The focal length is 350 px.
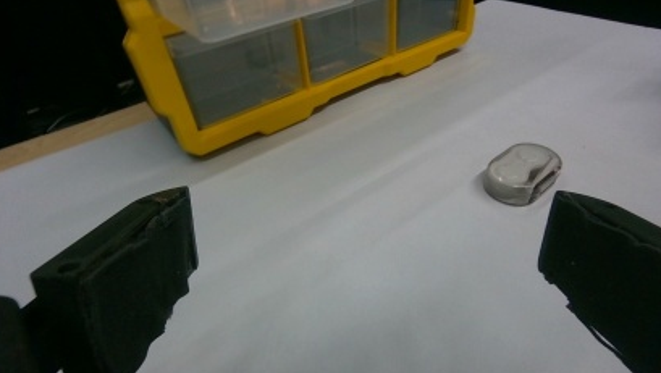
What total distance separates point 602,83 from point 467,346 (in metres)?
0.367

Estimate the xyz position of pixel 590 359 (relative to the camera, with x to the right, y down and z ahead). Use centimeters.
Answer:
(13.2, 8.8, 17.5)

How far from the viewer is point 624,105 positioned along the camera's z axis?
348 mm

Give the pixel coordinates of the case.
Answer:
(522, 171)

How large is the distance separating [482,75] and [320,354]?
0.375 meters

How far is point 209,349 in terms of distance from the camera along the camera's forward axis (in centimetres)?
19.2

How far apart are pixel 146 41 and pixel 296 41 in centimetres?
13.2

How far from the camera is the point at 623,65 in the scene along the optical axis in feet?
1.358

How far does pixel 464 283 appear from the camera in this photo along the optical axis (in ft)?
0.697

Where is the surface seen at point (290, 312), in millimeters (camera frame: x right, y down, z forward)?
(-24, 74, 206)

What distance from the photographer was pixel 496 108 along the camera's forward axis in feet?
1.180

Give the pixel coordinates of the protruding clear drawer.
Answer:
(243, 12)

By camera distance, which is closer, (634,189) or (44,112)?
(634,189)

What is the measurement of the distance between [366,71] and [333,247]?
0.231 m

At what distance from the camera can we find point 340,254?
9.27 inches

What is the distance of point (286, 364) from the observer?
184 millimetres

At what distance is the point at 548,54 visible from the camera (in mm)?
454

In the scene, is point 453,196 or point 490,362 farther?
point 453,196

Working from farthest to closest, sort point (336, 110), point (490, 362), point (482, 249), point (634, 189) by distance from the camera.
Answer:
point (336, 110)
point (634, 189)
point (482, 249)
point (490, 362)
